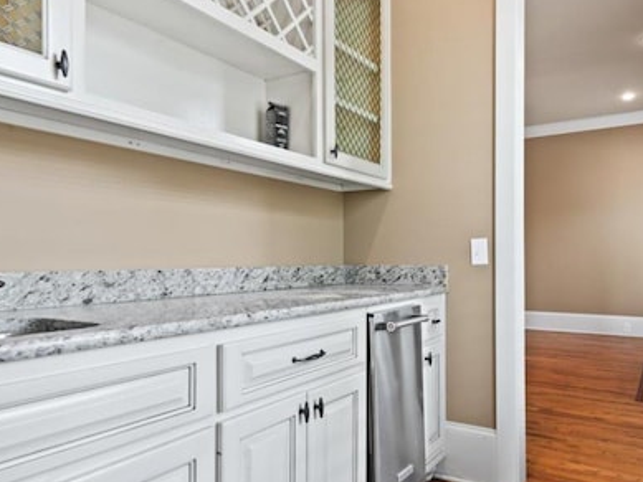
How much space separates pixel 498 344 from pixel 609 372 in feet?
8.76

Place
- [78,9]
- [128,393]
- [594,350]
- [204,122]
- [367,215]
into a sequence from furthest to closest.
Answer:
[594,350] → [367,215] → [204,122] → [78,9] → [128,393]

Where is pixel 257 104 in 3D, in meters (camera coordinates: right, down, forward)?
(-0.27, -0.58, 2.26)

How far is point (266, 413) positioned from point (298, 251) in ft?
3.95

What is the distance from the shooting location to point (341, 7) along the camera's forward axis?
232 cm

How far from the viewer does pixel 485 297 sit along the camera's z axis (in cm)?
217

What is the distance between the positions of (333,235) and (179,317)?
154 cm

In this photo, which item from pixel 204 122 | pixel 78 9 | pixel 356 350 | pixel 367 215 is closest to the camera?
pixel 78 9

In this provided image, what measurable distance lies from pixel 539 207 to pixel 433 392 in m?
5.24

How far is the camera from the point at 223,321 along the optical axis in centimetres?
121

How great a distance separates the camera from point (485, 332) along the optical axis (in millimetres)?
2161

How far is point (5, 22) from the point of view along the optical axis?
50.6 inches

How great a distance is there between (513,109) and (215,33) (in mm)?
1239

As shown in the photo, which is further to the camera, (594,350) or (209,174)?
(594,350)

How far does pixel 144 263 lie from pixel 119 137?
0.43 metres

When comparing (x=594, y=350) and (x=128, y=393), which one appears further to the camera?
(x=594, y=350)

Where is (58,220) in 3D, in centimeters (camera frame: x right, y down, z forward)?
(-78, -5, 162)

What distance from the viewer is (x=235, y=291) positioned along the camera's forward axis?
2104 mm

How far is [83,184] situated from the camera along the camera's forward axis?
5.55ft

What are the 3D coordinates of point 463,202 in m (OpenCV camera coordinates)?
(0.66, -0.18, 2.26)

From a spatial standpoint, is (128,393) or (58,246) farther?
(58,246)

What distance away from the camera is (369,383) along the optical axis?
170 centimetres

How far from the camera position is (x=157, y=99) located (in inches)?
74.7
